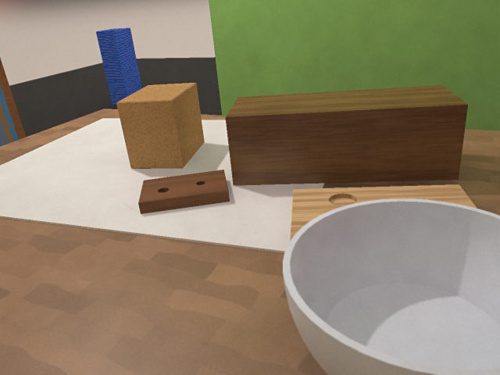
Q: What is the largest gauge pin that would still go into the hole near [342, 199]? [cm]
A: 1.7
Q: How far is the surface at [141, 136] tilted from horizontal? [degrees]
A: 90
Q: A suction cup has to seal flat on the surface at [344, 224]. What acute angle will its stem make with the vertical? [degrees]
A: 84
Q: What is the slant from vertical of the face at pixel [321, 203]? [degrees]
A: 90
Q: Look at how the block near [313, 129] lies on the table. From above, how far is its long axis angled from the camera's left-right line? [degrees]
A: 7
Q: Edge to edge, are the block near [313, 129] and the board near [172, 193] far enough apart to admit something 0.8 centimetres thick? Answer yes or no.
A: no
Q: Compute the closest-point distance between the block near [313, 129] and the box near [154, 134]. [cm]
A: 4.6
